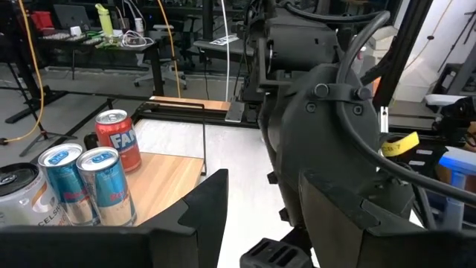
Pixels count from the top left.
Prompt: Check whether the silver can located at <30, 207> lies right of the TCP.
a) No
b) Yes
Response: a

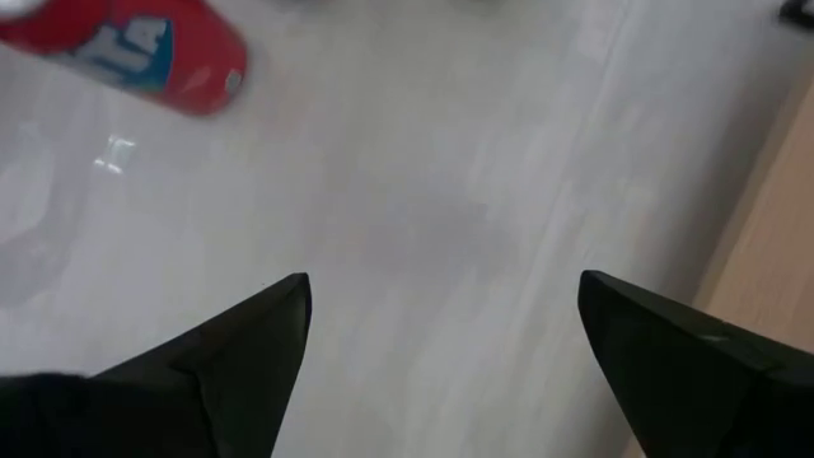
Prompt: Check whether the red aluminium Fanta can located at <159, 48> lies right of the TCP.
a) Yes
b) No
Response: b

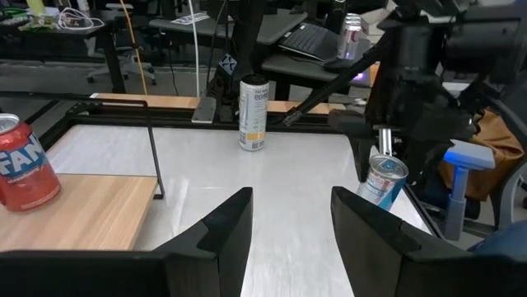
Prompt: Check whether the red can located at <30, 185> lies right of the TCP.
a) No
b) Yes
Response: a

